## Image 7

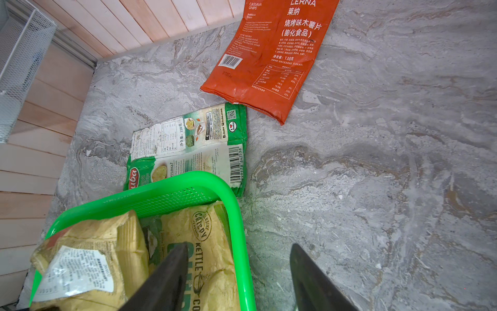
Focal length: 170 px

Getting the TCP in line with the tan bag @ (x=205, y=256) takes 0.05 meters left and 0.16 meters down.
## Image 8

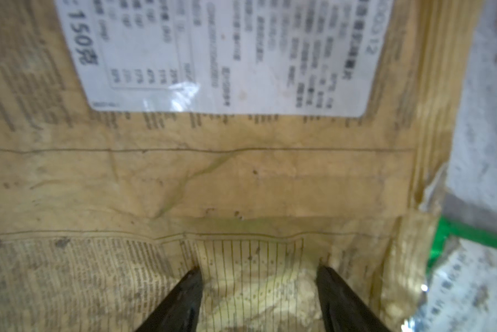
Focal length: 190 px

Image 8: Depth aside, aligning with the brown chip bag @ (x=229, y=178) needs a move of 0.01 meters left and 0.05 meters up.
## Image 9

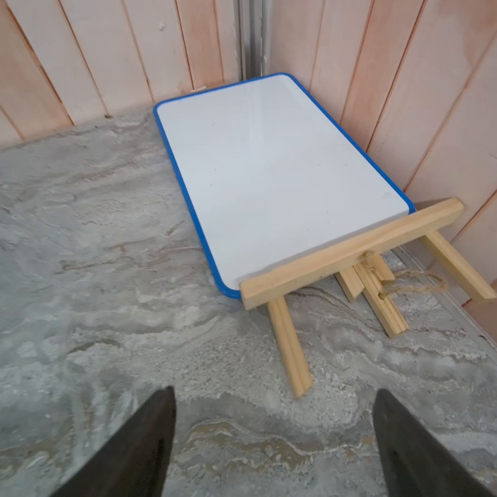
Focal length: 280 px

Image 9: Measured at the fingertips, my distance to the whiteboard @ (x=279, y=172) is 0.26 meters.
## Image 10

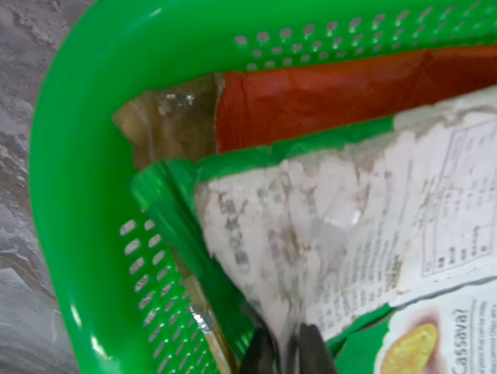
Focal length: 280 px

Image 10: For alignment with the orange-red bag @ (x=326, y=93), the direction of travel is right.
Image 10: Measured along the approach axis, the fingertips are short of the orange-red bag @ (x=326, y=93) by 0.05 meters.
